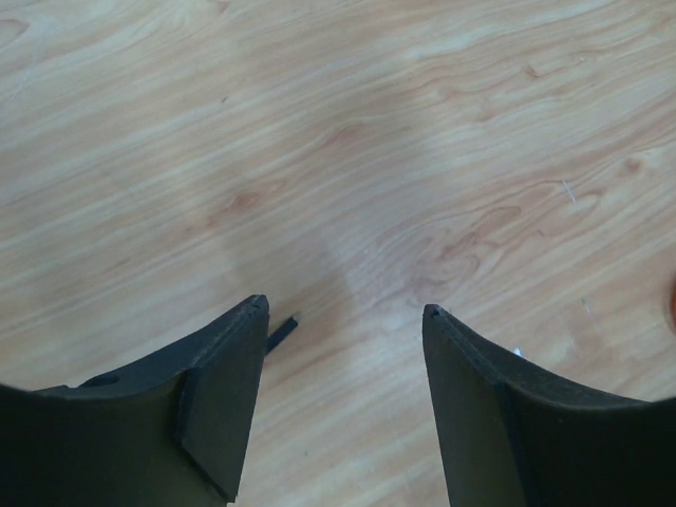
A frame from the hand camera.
less depth (the point at (198, 107) vs the point at (606, 396)): the point at (606, 396)
dist the point at (503, 132) to the point at (5, 353): 0.270 m
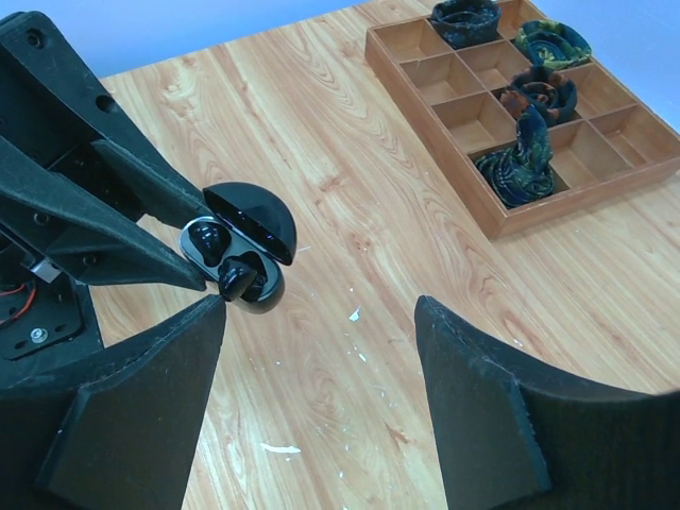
less depth (the point at (311, 67) vs the point at (307, 491)): the point at (307, 491)
dist the point at (513, 114) to the point at (103, 285): 0.471 m
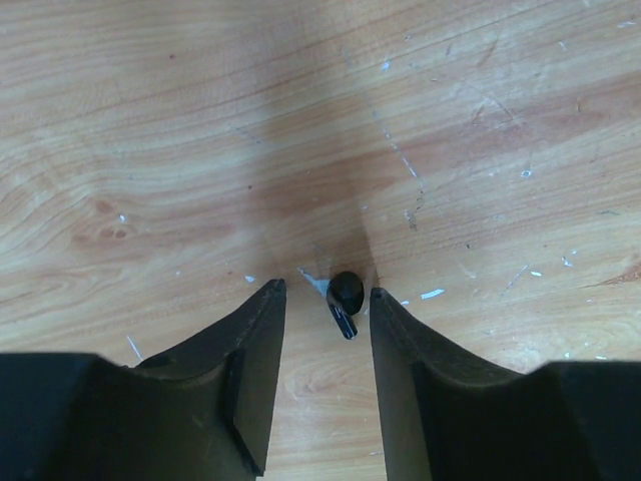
less depth (the point at (250, 138) vs the point at (543, 317)): the point at (250, 138)
dist the point at (227, 36) to the point at (129, 219): 0.074 m
